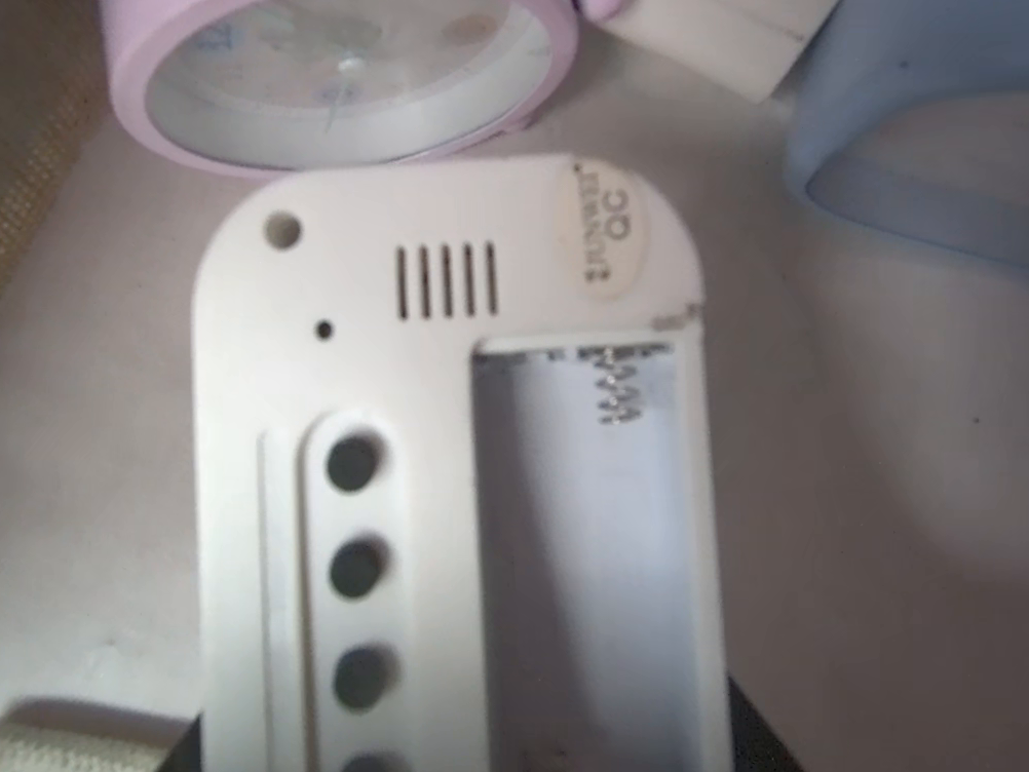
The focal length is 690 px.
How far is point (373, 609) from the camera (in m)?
0.064
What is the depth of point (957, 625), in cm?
14.2
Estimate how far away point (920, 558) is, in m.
0.144
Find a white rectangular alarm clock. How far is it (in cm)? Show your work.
Location: (422, 632)
Edges: (202, 572), (715, 561)
Span in the image = √((715 - 202)² + (572 - 561)²) = 513 px
Physical span ≈ 4.9 cm
Distance from the camera = focal length × physical span / span in the image = 690 × 4.9 / 513 = 6.6 cm
